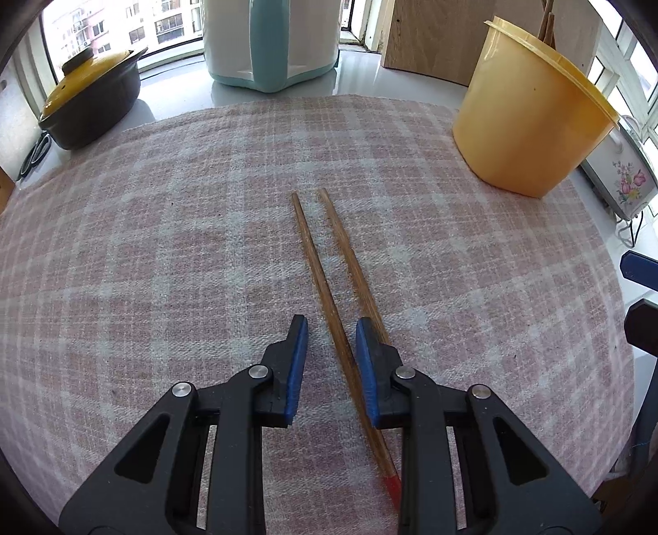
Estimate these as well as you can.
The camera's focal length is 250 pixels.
Question: Give me the range from the camera to the pink checked cloth at x=165, y=246. Answer in cm. Digits only.
Answer: 13.5

Question: Please give distance of the pink checked cloth at x=165, y=246 from the spot at x=447, y=362. Answer in cm. Digits only.
Answer: 18.3

Question: quick q: the spot at x=477, y=259 farther from cam than the spot at x=447, y=362?
Answer: yes

